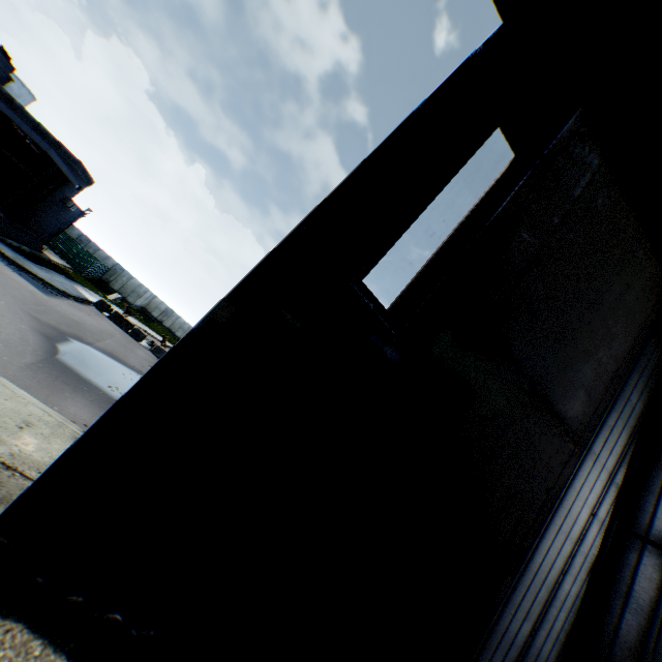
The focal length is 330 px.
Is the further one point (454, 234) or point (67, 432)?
point (67, 432)

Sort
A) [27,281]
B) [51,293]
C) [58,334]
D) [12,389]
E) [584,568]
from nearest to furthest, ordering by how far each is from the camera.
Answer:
[12,389], [584,568], [58,334], [27,281], [51,293]

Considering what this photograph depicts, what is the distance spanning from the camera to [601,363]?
6.42 meters

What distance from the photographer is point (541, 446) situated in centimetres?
578

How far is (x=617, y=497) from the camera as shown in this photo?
770 cm

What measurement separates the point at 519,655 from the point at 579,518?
2934 millimetres

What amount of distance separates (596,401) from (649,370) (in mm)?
3180

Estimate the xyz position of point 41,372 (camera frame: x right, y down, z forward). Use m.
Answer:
(-8.48, 1.23, 9.70)

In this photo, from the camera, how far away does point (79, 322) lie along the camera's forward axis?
18.1 m

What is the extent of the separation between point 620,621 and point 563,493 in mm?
3131

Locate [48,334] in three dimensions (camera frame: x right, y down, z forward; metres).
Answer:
(-10.96, 0.14, 12.83)

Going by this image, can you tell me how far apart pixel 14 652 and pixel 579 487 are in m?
9.19

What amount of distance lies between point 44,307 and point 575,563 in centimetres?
2149

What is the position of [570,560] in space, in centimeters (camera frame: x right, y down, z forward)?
(513, 491, 709)

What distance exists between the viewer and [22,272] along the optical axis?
59.4ft

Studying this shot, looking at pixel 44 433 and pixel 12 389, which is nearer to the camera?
pixel 44 433

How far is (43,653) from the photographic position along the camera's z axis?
3109mm

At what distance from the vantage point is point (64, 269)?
1160 inches

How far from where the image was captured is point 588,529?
7.31 metres

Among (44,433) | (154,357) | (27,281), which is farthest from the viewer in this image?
(154,357)

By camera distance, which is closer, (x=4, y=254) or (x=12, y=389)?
(x=12, y=389)

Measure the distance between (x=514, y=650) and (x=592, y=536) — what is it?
2.94m

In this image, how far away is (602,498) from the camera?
7496 millimetres
